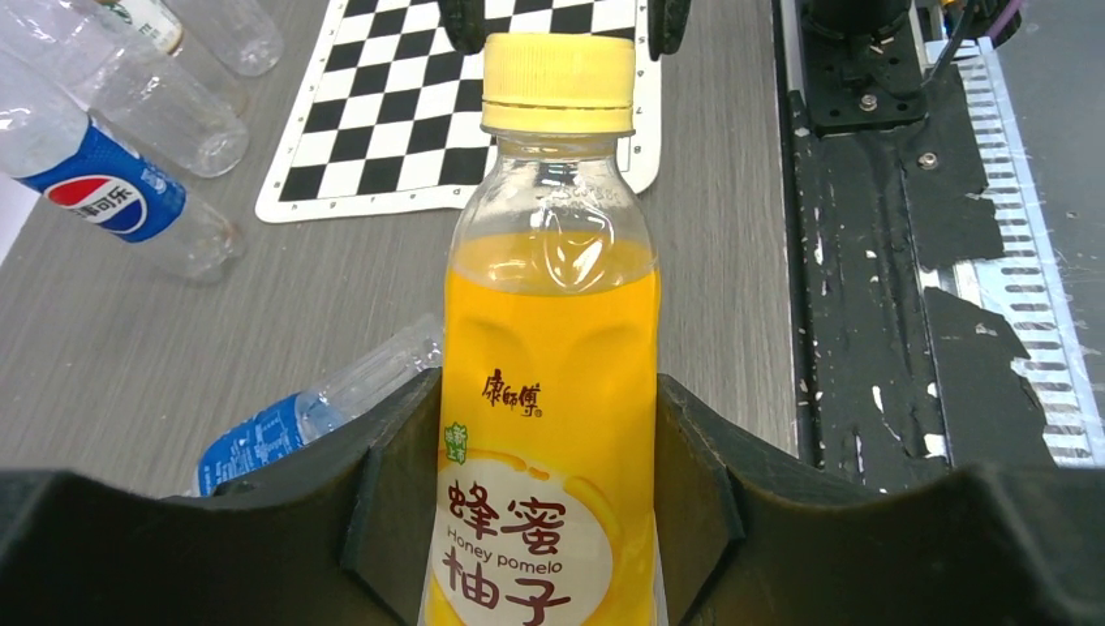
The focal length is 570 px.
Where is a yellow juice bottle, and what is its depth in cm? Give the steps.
Pixel: (542, 548)
Endpoints: (445, 328), (655, 334)
Span in pixels = sqrt((655 - 445)**2 + (334 - 328)**2) = 210 px
Real span ~ 4.5 cm
Depth = focal length * real span / span in pixels = 570 * 4.5 / 210 = 12.2 cm
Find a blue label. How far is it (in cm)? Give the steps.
Pixel: (104, 183)
Endpoints: (86, 218), (131, 152)
Span in pixels = sqrt((131 - 86)**2 + (218 - 152)**2) = 80 px
Real span ~ 5.4 cm
Depth = focal length * real span / span in pixels = 570 * 5.4 / 80 = 38.5 cm
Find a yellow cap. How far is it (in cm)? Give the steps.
Pixel: (558, 77)
Endpoints: (483, 81), (632, 87)
Span in pixels = sqrt((632 - 483)**2 + (87 - 81)**2) = 149 px
Real span ~ 2.9 cm
Depth = focal length * real span / span in pixels = 570 * 2.9 / 149 = 11.1 cm
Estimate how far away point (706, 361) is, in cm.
33.4
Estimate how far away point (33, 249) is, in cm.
53.4
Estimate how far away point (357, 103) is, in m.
0.504
